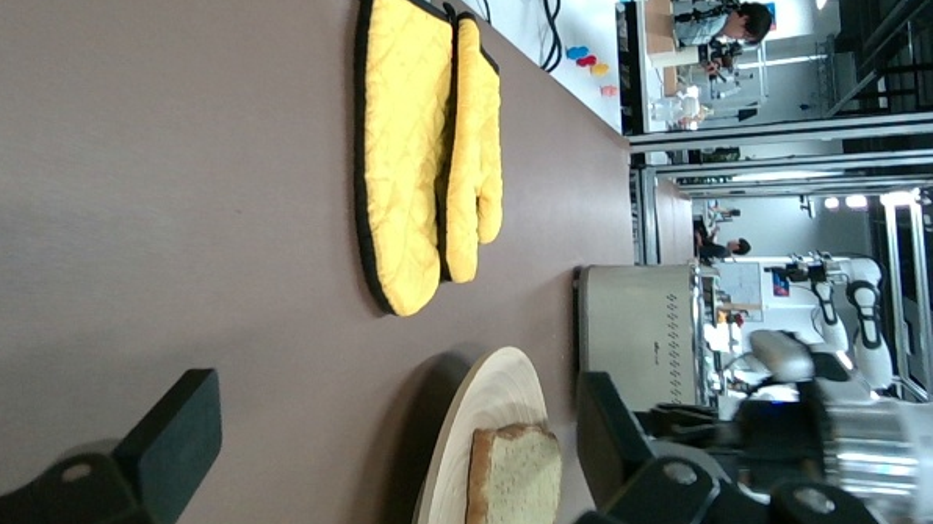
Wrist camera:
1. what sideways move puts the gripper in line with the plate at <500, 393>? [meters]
Right by 0.066m.
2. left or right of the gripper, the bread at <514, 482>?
Right.
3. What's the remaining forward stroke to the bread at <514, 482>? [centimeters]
34.6cm.
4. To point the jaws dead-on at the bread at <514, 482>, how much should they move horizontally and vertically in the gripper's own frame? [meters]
Right by 0.077m and down by 0.237m.
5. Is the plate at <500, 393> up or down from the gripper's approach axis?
Down.
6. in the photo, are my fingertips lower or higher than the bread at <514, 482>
Higher.
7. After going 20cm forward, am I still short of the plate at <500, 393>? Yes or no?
Yes.
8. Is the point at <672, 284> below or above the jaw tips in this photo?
Above.
